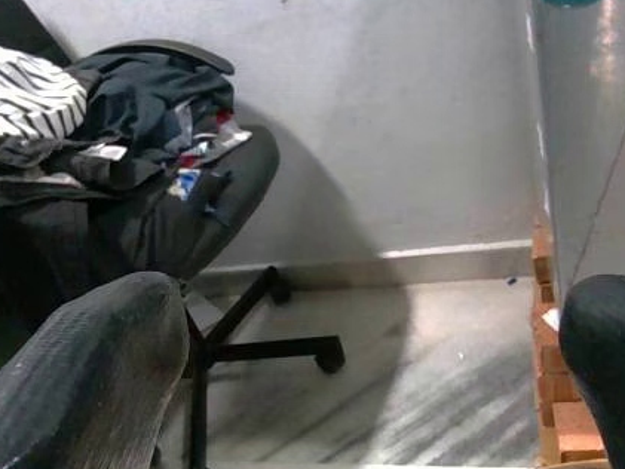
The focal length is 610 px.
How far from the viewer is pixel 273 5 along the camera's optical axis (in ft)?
3.713

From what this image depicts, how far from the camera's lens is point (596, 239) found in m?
0.691

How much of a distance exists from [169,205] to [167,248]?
67 mm

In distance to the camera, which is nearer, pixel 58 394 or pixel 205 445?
pixel 58 394

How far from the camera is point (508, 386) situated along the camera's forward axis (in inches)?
41.14

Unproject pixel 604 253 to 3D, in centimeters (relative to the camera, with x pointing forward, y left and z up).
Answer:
(69.6, -34.4, -2.2)

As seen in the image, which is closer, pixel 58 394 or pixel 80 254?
pixel 58 394

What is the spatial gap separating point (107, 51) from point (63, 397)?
123.0 cm

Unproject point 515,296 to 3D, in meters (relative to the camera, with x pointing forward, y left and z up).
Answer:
(1.236, -0.422, -0.128)

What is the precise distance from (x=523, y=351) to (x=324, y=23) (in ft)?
2.323

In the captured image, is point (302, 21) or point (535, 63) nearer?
point (535, 63)

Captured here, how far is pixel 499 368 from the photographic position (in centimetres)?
108.4

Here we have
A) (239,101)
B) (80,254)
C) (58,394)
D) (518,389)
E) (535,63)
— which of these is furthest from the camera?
(239,101)

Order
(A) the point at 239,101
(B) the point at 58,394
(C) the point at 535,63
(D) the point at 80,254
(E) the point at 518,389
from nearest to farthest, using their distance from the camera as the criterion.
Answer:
1. (B) the point at 58,394
2. (C) the point at 535,63
3. (D) the point at 80,254
4. (E) the point at 518,389
5. (A) the point at 239,101

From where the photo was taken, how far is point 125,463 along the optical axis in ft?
0.251

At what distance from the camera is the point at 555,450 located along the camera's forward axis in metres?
0.867

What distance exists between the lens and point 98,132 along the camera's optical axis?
0.992 metres

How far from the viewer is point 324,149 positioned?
1264mm

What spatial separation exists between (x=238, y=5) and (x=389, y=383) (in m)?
0.764

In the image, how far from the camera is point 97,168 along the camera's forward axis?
2.863 feet

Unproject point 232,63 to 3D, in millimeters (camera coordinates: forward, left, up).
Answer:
(1216, 157, 336)

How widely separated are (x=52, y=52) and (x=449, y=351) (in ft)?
3.205

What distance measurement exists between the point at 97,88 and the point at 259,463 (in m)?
0.708
